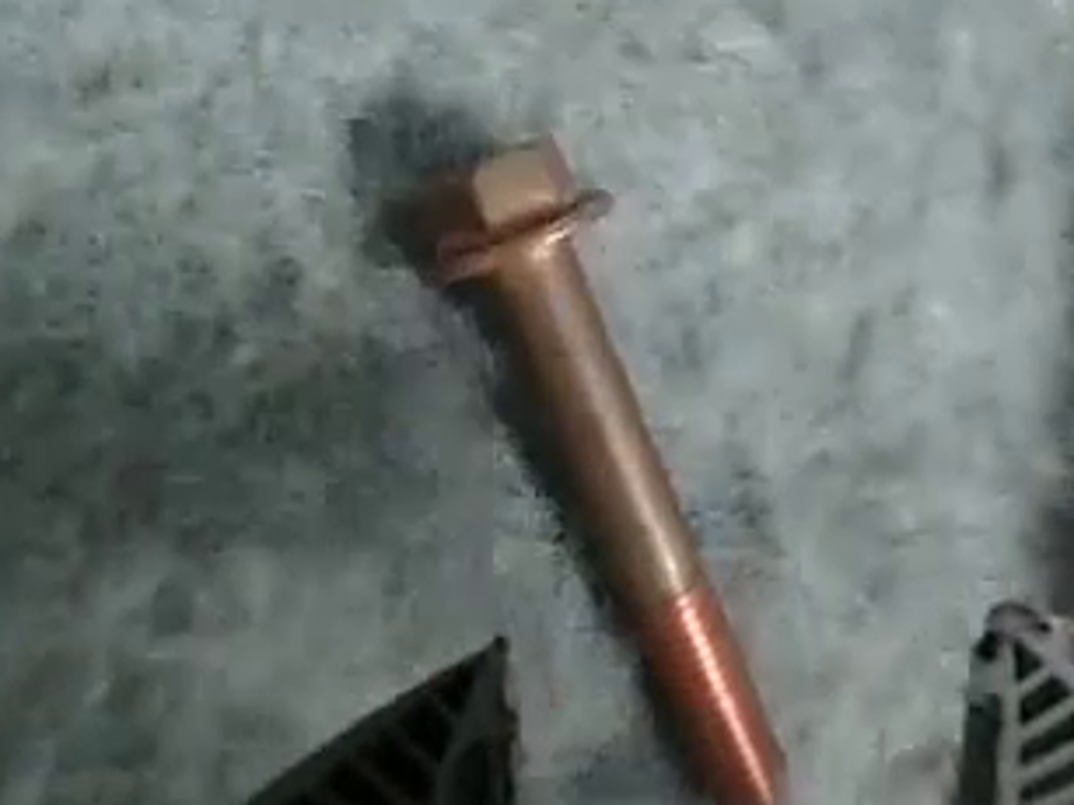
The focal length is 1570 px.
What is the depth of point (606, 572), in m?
0.164
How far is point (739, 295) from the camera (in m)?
0.175
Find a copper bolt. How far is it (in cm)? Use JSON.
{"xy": [509, 222], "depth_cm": 14.9}
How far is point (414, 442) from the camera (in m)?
0.157
